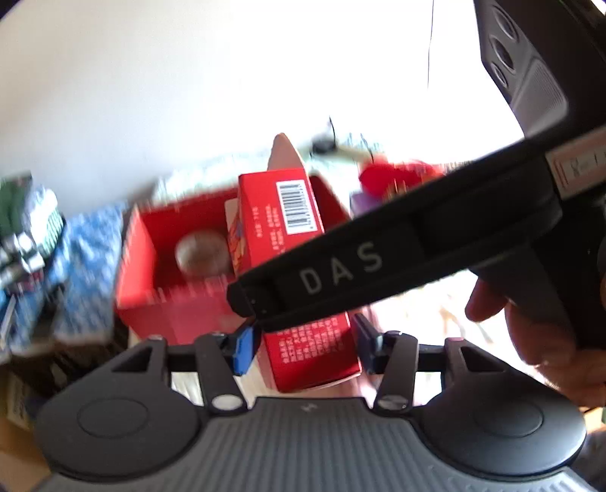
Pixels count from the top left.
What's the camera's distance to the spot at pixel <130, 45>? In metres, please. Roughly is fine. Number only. 0.43
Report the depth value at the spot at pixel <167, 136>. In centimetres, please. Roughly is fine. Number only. 63
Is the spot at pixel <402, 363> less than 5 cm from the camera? Nope
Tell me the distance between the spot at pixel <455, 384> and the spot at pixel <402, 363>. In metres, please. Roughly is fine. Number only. 0.02
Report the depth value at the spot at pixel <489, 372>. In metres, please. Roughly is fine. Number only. 0.07
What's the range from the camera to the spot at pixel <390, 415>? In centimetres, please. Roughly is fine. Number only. 6
